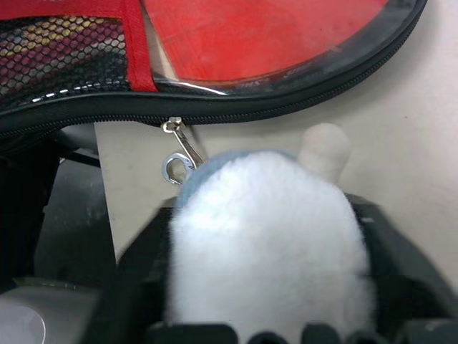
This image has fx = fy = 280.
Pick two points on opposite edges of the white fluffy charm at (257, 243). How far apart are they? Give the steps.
Actual size ≈ 4.8 cm
Endpoints: (171, 258), (358, 226)
Apparent size = √((358 - 171)² + (258 - 226)²) = 190 px
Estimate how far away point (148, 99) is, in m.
0.14
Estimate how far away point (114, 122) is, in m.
0.15
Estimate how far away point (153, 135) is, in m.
0.15
